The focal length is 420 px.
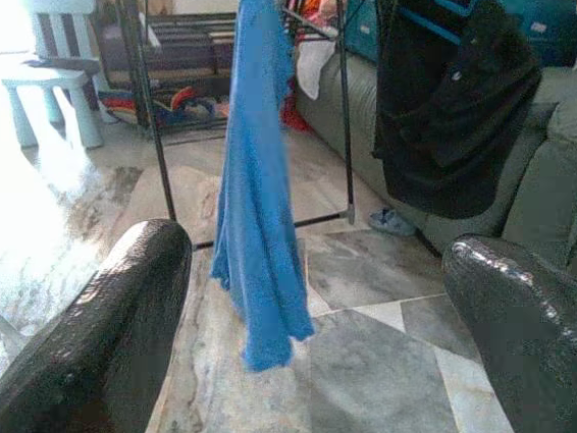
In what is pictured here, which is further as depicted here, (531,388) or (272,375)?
(272,375)

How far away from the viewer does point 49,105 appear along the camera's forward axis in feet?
5.491

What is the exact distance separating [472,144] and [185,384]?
715 millimetres

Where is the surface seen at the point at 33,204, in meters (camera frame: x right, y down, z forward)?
(-0.796, -0.038, 1.294)

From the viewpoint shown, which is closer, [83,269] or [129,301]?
[129,301]

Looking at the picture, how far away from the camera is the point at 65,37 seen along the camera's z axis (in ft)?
5.151

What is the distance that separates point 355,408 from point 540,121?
670 mm

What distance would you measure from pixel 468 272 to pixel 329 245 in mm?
1116

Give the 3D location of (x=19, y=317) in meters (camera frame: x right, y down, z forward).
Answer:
(-0.622, 0.234, 0.957)

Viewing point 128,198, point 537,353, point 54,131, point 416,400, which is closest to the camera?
point 537,353

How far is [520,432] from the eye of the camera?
7.4 cm

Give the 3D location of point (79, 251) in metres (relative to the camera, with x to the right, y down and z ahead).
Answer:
(-0.576, 0.095, 1.138)

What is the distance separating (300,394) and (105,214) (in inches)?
32.20

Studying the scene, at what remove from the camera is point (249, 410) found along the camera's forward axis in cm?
80.8

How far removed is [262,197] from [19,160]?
1343 mm

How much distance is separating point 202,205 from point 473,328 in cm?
128.0

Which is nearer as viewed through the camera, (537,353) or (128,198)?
(537,353)

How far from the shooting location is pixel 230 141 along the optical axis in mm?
538

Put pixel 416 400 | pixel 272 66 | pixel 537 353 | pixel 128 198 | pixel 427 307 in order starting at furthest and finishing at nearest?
pixel 128 198, pixel 427 307, pixel 416 400, pixel 272 66, pixel 537 353

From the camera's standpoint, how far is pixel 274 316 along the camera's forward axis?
1.912 feet

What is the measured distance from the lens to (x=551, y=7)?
0.906m

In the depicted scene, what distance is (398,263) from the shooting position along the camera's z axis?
1.148m

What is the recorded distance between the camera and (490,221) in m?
0.939
